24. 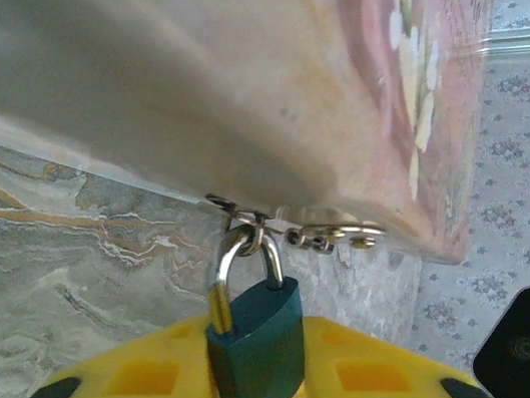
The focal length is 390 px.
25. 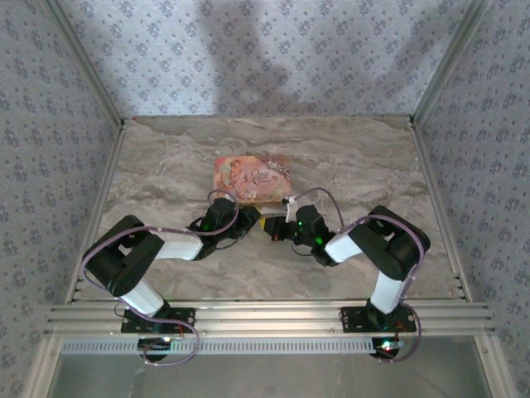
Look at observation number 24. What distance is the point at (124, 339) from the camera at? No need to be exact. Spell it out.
five inches
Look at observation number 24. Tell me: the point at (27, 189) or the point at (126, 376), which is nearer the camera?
the point at (126, 376)
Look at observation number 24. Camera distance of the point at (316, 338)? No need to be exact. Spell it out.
three inches
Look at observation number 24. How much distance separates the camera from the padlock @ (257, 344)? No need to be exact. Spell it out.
three inches
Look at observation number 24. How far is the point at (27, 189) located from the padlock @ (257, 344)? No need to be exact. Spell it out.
three inches
